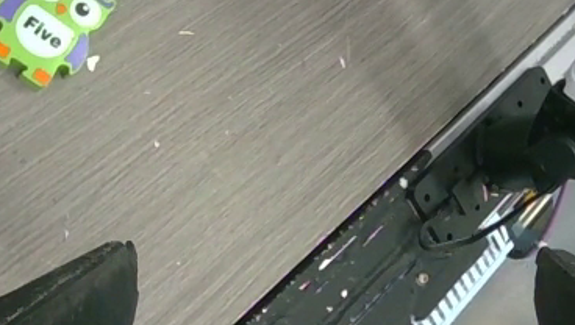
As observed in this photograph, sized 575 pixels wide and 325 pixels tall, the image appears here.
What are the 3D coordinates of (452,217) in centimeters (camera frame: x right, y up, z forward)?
(13.8, -4.6, 55.2)

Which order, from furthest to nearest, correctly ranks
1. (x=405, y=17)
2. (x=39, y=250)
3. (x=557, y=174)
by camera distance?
(x=405, y=17)
(x=557, y=174)
(x=39, y=250)

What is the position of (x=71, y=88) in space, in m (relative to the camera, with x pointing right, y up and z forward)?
(-0.130, 0.045, 0.421)

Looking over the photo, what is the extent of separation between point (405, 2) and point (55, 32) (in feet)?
0.928

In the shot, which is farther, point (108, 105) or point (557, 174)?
point (557, 174)

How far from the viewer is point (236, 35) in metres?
0.477

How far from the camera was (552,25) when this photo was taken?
2.116ft

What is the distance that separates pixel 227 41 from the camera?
47.3 cm

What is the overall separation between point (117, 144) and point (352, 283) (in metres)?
0.203

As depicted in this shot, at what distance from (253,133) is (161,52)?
8.3 cm

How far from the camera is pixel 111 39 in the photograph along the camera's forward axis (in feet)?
1.426

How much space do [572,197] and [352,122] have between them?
268mm

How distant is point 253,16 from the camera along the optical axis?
48.4cm

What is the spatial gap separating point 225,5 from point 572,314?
39.3 centimetres

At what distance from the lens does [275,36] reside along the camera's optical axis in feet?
1.616

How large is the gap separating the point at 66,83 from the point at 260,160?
137 millimetres

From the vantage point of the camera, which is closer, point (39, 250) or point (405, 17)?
point (39, 250)

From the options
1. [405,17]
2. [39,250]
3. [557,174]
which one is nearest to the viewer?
[39,250]

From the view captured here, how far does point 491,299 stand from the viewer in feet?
1.911

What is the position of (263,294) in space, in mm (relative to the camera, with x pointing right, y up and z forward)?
(-16, -93, 477)

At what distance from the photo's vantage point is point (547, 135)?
0.476 metres

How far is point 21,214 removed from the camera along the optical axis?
1.324ft
